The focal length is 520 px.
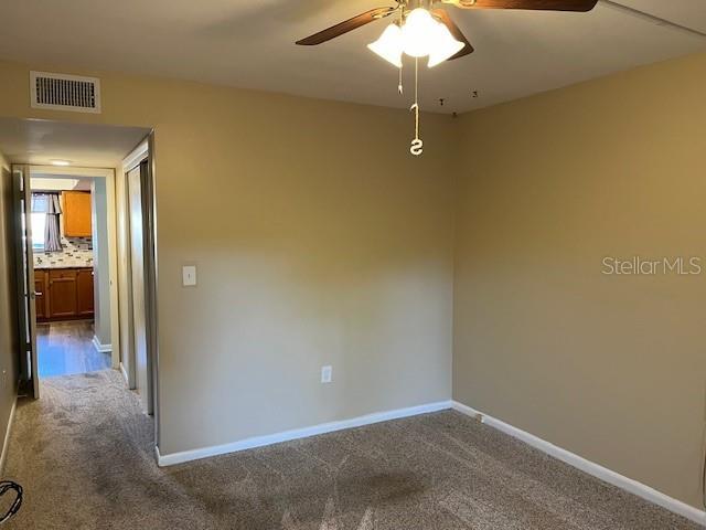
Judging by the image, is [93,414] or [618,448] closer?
[618,448]

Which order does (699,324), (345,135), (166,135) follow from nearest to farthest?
(699,324) < (166,135) < (345,135)

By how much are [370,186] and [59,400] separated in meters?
3.08

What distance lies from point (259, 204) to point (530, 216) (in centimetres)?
173

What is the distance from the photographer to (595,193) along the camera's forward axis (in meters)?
2.92

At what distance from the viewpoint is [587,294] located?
118 inches

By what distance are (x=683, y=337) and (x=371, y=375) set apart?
197 centimetres

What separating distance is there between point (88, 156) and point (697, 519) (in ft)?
14.9

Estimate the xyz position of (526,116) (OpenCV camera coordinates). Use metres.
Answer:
(1.11, -0.95, 3.31)

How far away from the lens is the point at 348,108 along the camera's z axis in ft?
11.5

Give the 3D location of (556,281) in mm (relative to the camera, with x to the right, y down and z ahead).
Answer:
(1246, 98, 3172)

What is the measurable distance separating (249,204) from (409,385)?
5.93ft

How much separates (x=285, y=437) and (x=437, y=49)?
267 centimetres

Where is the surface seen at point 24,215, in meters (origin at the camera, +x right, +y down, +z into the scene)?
(-2.67, -0.40, 4.22)

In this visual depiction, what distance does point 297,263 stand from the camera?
134 inches

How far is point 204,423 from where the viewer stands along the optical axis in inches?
126

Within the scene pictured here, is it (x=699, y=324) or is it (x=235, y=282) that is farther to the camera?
(x=235, y=282)

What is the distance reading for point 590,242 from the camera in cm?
296

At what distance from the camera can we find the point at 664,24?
2088 millimetres

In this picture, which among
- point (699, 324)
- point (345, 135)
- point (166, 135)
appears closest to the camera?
point (699, 324)

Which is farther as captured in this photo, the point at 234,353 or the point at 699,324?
the point at 234,353

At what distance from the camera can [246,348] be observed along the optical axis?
3293 millimetres

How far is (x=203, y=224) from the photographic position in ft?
10.2
